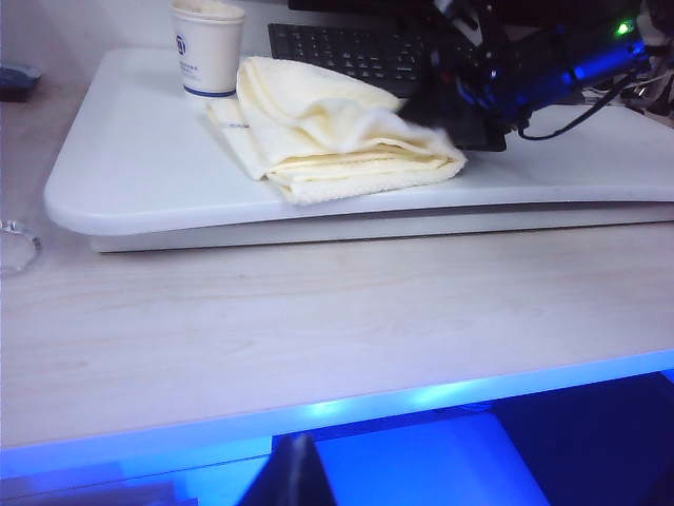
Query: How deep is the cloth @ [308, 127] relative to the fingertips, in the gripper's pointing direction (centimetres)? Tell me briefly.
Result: Only counting the approach direction, the cloth @ [308, 127] is forward of the fingertip plane by 31.0cm.
